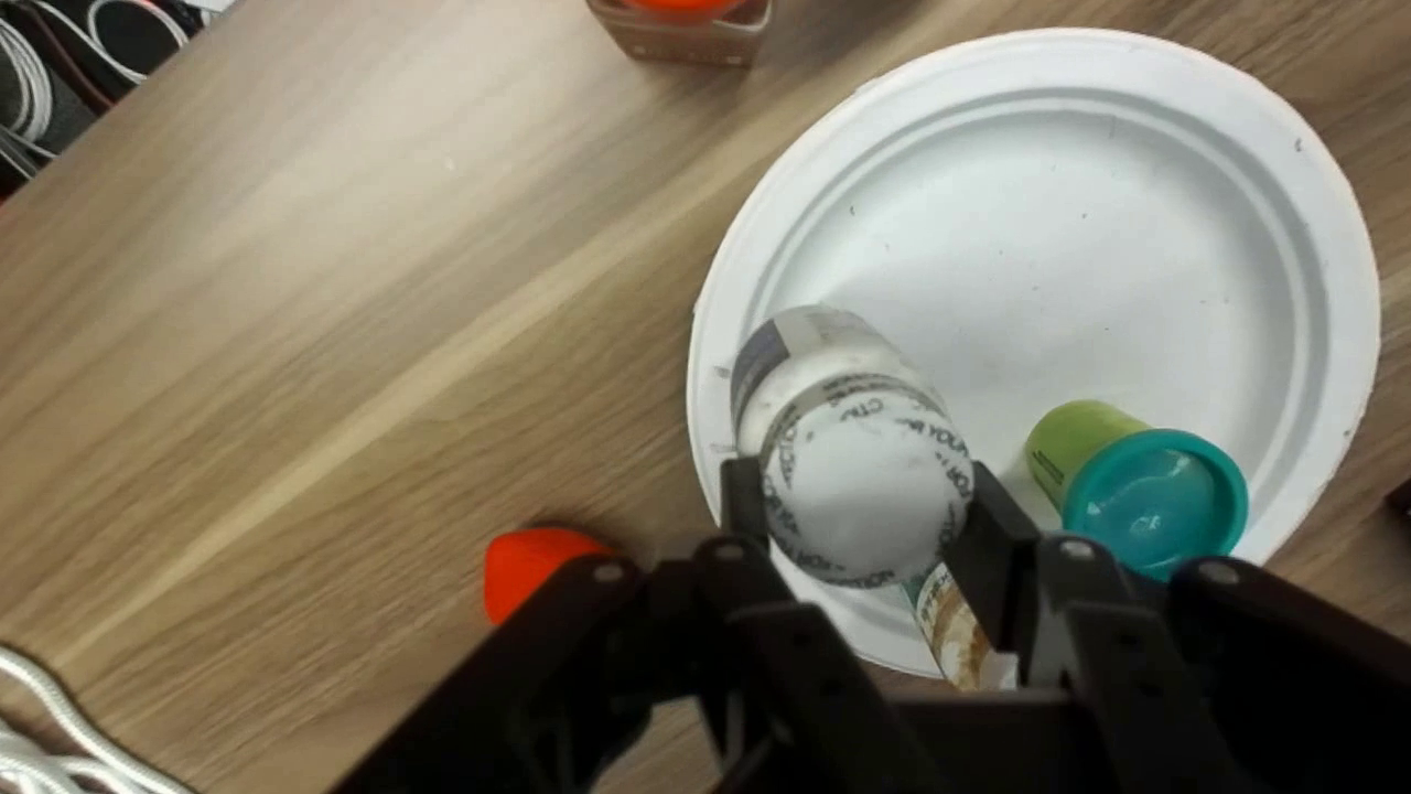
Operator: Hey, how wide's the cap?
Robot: I'd estimate 1.5 inches.
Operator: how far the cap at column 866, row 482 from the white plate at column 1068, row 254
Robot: ~6.2 inches
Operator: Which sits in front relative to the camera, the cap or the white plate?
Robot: Looks like the cap.
